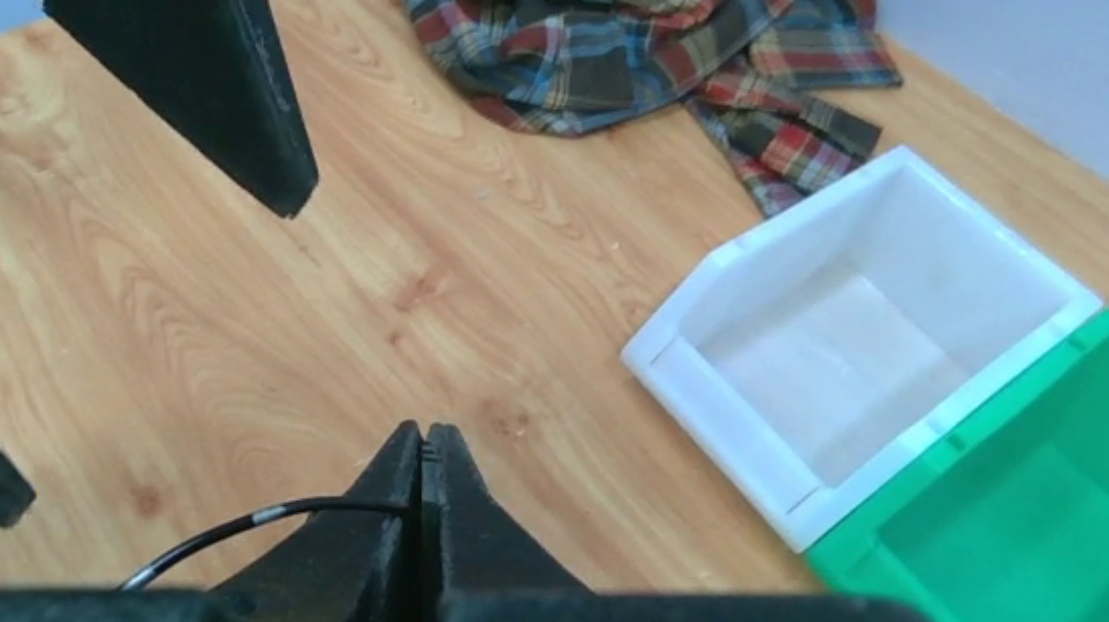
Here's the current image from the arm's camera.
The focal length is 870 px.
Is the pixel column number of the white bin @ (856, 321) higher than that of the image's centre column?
yes
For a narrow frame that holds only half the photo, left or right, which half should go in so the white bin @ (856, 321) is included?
right
